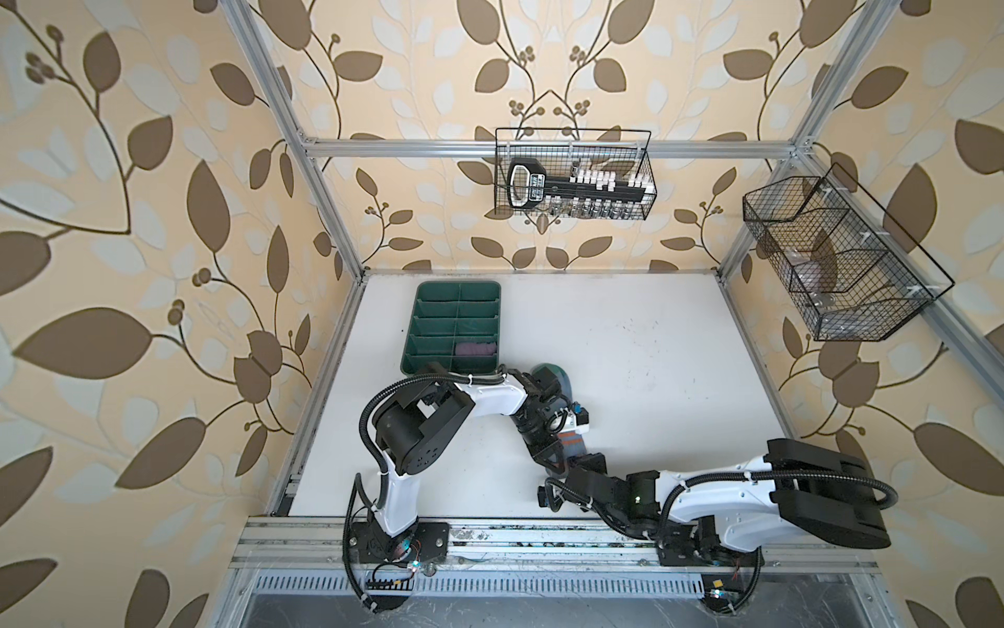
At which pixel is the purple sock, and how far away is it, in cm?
(461, 348), 98.0 cm
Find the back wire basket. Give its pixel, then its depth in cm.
(570, 174), 82.1 cm
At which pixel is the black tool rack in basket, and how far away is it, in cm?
(580, 193), 84.6 cm
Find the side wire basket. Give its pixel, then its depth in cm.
(854, 274), 73.8 cm
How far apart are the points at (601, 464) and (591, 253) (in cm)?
66.2
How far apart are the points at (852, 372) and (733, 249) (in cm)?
49.5
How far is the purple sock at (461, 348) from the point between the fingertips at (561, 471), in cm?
37.7
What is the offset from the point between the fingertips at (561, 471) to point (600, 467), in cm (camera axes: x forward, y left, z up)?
-7.7, -6.7, 3.9
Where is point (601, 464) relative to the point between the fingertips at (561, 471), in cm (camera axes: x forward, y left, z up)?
-7.6, -6.8, 4.4
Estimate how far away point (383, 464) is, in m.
0.54
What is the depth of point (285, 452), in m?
0.91
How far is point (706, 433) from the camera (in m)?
0.92
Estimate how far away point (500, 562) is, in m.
0.74
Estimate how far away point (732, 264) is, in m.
1.20
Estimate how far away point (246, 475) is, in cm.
77.3
